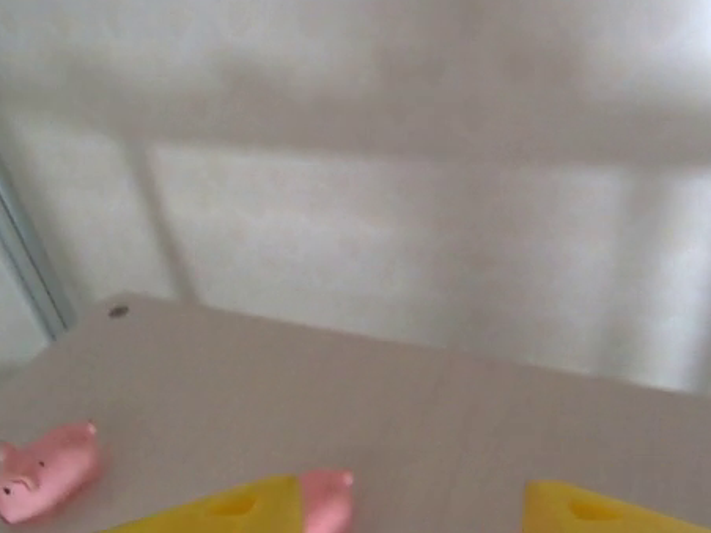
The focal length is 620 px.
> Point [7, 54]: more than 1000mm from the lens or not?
no
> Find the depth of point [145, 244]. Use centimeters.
I'd estimate 71.9cm.
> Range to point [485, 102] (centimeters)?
Approximately 46.8cm.
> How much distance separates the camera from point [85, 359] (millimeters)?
Estimated at 375mm.
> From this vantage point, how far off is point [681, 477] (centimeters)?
I'd estimate 25.1cm.
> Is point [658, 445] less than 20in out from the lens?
yes
